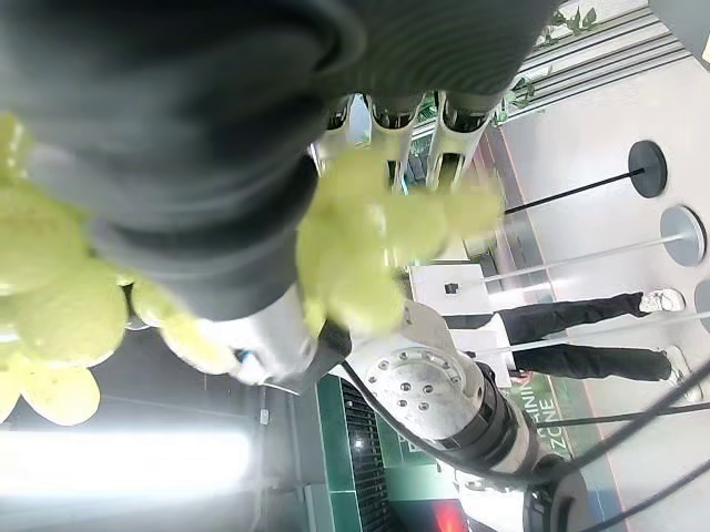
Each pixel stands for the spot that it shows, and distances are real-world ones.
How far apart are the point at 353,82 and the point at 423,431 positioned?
0.246 m

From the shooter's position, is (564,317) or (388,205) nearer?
(388,205)

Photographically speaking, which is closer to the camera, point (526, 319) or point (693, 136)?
point (693, 136)

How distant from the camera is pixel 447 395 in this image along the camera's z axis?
0.808 feet

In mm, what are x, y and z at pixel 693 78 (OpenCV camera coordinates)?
(1262, -737, 1207)

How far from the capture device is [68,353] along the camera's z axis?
0.075 m

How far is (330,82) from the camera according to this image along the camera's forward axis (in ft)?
0.196

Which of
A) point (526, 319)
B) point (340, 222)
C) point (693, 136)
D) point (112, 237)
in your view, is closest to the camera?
point (112, 237)

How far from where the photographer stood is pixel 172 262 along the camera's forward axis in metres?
0.062

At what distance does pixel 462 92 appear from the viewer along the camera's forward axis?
7.5 cm

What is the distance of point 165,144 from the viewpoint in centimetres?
4.8

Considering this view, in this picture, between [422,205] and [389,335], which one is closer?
[422,205]

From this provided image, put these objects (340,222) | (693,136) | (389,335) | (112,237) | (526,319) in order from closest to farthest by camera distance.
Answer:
1. (112,237)
2. (340,222)
3. (389,335)
4. (693,136)
5. (526,319)

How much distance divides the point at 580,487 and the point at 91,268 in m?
0.377

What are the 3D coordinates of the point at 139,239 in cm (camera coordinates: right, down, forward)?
(-3.5, -0.8, 6.0)

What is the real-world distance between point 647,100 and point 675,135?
21.8 centimetres

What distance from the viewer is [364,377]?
0.245 m

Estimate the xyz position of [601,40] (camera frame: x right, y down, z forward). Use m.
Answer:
(0.760, -0.708, 0.999)

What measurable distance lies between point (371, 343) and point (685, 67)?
70.77 inches

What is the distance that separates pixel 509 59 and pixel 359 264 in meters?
0.063

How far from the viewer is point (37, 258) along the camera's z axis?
6.9 cm

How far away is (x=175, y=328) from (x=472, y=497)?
30.7 centimetres

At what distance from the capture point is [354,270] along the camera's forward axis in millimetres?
111
